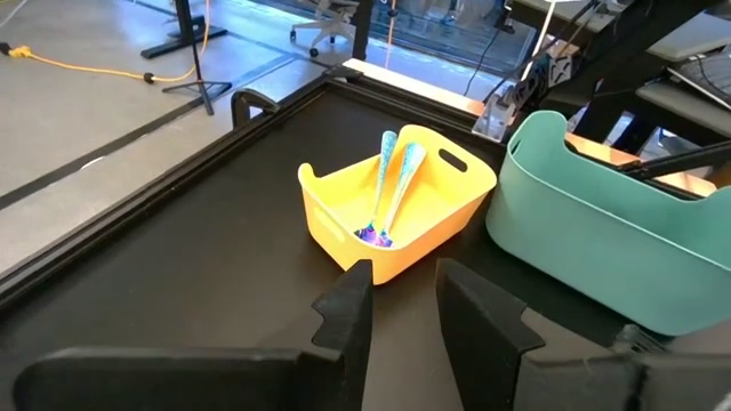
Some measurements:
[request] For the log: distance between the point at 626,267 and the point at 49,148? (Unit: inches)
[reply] 85.6 inches
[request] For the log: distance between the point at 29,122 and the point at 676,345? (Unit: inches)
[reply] 97.6 inches
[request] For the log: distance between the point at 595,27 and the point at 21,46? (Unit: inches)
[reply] 123.1 inches
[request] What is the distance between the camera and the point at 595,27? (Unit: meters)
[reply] 0.781 meters
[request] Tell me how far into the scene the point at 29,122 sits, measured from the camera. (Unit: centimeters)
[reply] 177.5 centimeters
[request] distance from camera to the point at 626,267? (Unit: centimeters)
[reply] 35.2 centimeters
